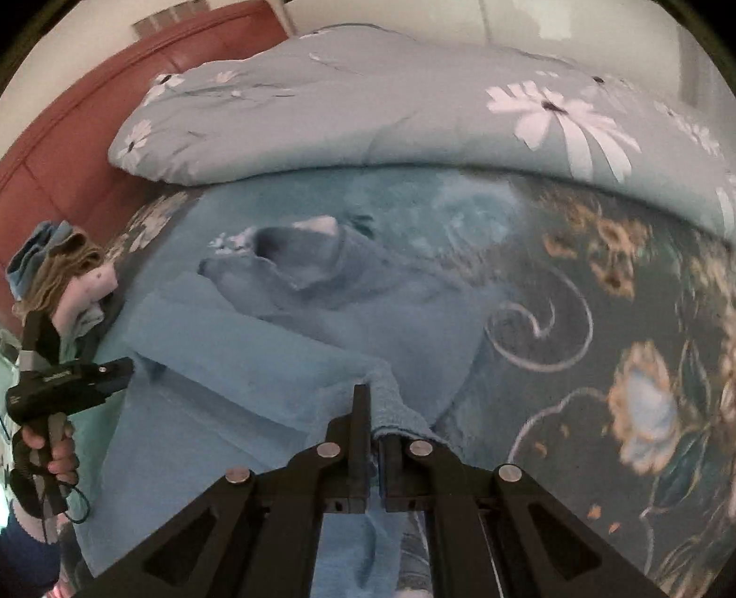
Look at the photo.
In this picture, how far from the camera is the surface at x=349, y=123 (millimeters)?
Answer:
335
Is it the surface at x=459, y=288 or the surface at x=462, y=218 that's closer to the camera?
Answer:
surface at x=459, y=288
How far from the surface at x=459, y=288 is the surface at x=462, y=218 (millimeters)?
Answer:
81
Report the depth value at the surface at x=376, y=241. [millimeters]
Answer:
258
